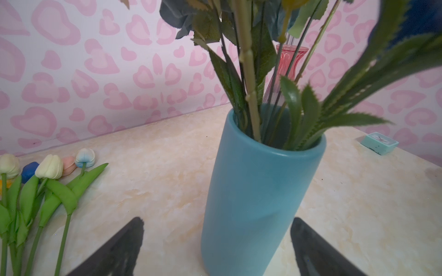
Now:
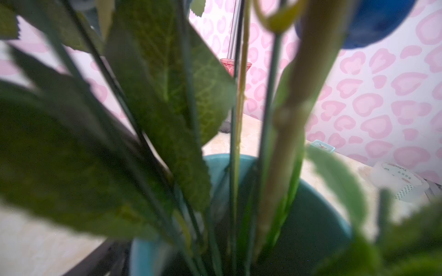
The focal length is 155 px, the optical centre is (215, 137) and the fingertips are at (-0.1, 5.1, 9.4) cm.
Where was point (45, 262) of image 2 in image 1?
[151, 175]
